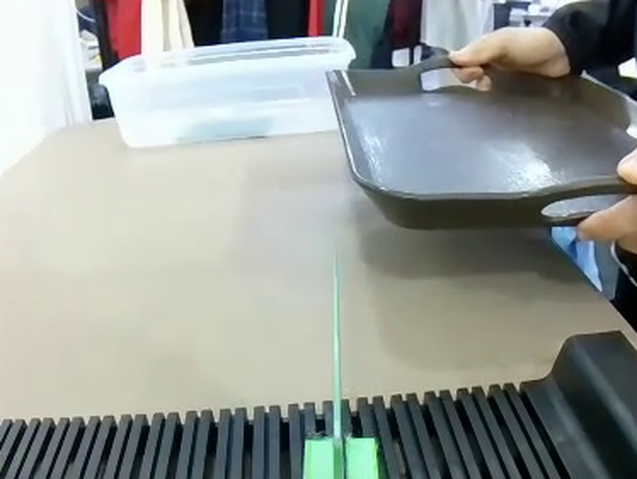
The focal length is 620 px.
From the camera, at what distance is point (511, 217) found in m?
0.33

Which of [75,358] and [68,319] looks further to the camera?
[68,319]

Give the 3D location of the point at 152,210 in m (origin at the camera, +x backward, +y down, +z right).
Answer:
(-0.567, -0.029, -0.156)

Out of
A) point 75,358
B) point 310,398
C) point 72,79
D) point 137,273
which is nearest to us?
point 310,398

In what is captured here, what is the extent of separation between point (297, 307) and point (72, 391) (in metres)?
0.15

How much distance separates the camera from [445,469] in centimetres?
24.3

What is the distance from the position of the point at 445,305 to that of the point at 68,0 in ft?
6.54

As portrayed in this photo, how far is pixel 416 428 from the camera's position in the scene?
265 millimetres

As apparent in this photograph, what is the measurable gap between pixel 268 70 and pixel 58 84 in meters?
1.41

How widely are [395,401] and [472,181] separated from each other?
0.17m

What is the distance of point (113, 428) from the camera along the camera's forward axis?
27.3cm

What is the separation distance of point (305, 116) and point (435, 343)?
1.618ft

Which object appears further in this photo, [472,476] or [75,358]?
[75,358]

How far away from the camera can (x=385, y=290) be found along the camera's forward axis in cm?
39.8

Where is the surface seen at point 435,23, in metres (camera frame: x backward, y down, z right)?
(-2.814, -1.049, 0.551)

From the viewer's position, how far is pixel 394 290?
0.40 m

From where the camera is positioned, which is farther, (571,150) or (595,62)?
(595,62)

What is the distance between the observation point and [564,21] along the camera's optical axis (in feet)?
1.87

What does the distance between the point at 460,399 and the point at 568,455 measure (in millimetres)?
62

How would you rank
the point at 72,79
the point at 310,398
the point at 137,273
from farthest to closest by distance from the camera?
the point at 72,79 → the point at 137,273 → the point at 310,398

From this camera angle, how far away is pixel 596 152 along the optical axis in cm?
42.3

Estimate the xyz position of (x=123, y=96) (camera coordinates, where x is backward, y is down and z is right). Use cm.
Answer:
(-73.9, -18.3, -24.4)

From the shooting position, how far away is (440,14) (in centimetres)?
278.7
